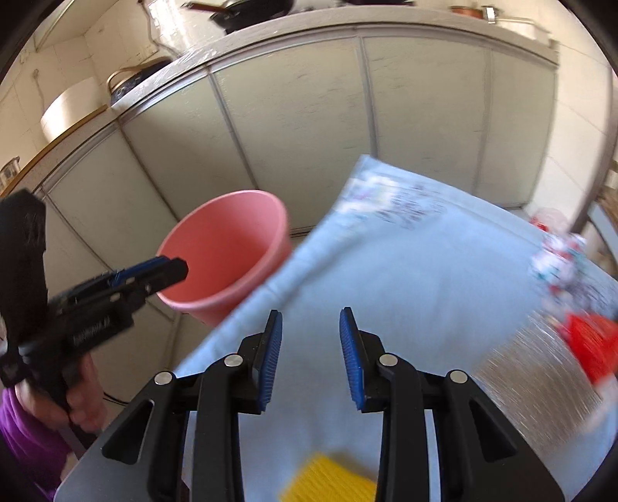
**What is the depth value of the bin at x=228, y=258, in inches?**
About 17.6 inches.

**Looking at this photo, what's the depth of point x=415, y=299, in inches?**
About 8.1 inches.

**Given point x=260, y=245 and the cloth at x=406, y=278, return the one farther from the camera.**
Point x=260, y=245.

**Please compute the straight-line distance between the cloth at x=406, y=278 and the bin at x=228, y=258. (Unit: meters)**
About 0.341 meters.

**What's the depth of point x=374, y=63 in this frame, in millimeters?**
About 438 millimeters.

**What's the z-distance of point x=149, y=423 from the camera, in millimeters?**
About 42 millimeters.

